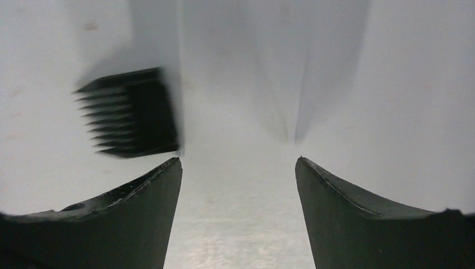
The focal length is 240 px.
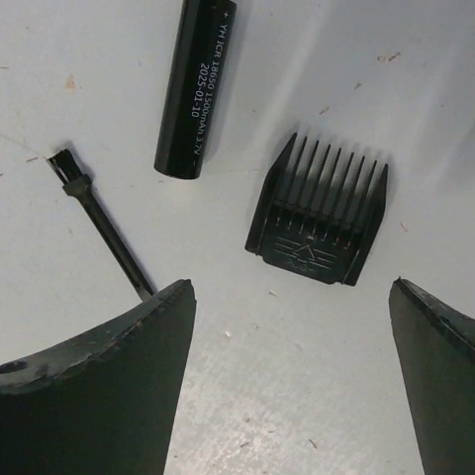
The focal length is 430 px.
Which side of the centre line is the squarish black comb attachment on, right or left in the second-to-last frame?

left

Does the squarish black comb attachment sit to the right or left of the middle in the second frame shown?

right

